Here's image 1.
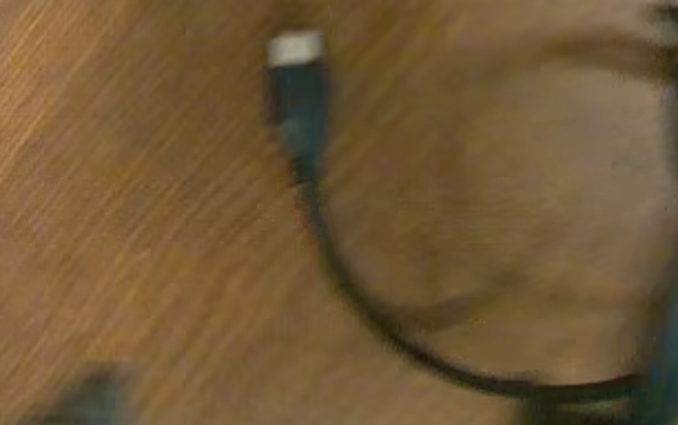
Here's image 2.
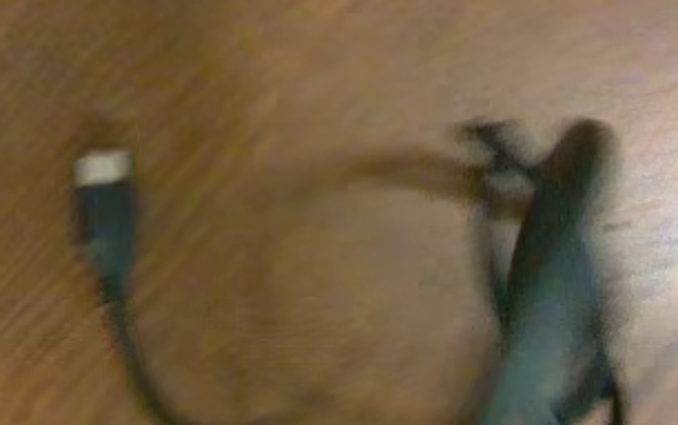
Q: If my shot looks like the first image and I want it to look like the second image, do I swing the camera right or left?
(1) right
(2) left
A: (1)
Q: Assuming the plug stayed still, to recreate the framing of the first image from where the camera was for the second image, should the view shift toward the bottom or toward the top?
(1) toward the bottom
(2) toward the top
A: (1)
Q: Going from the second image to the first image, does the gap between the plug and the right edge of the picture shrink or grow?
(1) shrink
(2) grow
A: (1)
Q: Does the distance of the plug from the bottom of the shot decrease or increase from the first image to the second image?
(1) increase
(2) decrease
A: (2)
